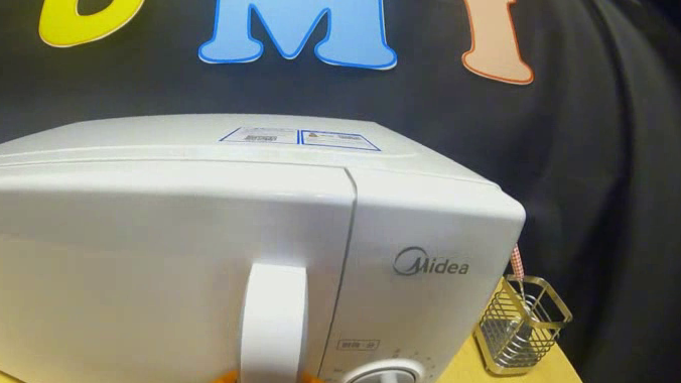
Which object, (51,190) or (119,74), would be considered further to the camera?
(119,74)

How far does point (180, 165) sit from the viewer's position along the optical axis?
0.344 feet

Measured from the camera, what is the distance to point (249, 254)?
105mm

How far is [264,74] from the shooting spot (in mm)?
526

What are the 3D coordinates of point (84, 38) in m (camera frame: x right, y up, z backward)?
(-0.460, 0.386, -0.437)

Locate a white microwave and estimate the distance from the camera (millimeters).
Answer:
(120, 275), 102 millimeters

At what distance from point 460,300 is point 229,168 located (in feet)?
0.35

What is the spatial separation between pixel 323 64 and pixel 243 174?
49.6cm

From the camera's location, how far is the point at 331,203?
10.3 centimetres

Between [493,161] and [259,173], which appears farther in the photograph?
[493,161]

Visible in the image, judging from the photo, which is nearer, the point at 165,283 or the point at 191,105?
the point at 165,283

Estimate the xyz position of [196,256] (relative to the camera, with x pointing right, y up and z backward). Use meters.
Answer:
(-0.049, -0.025, -0.103)

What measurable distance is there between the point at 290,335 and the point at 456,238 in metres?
0.07

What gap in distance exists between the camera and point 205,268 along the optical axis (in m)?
0.10

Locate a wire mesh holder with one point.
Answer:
(523, 325)

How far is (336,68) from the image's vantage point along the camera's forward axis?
1.765 feet

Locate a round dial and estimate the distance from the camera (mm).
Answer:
(384,382), 127 mm

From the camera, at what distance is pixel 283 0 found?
1.608ft

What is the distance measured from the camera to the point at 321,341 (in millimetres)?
122

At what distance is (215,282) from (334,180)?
0.194 ft
